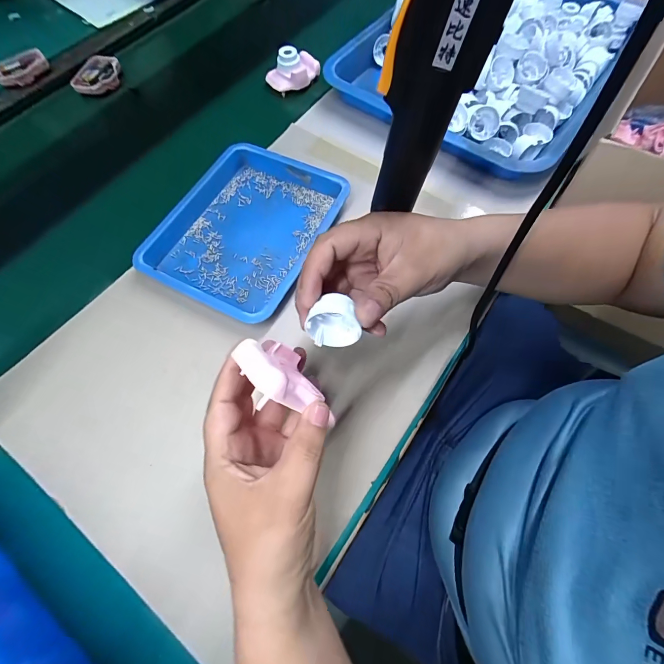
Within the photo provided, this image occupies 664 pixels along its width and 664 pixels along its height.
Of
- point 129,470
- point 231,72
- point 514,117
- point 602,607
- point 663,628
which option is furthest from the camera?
point 231,72

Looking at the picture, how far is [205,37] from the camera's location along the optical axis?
0.742m

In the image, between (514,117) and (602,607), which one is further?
(514,117)

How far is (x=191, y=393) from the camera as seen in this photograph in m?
0.325

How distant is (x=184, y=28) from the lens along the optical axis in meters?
0.728

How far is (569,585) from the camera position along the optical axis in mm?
181

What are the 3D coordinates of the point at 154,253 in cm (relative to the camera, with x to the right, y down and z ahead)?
(-20.5, -9.0, 37.4)

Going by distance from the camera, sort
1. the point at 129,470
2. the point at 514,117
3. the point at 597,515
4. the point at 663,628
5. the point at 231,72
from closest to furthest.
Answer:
the point at 663,628
the point at 597,515
the point at 129,470
the point at 514,117
the point at 231,72

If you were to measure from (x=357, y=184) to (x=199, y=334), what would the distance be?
27.3 centimetres

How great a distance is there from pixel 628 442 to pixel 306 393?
0.679 feet

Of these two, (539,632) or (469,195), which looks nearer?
(539,632)

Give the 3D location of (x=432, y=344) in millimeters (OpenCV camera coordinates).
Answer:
(104, 12, 335)

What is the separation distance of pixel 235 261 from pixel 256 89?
1.156 ft

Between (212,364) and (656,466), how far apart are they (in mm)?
342

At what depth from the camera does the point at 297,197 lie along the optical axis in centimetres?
41.0

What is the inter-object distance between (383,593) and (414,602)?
3.4 cm

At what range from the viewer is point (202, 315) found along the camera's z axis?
0.347m

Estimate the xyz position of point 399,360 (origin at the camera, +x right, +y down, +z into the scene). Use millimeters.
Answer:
(70, 29, 336)

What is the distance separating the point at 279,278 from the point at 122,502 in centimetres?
25.5

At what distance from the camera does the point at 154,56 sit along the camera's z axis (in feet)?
2.522

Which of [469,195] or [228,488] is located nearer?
[228,488]

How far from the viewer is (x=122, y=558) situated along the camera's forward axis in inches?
10.38

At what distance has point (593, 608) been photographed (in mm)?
165
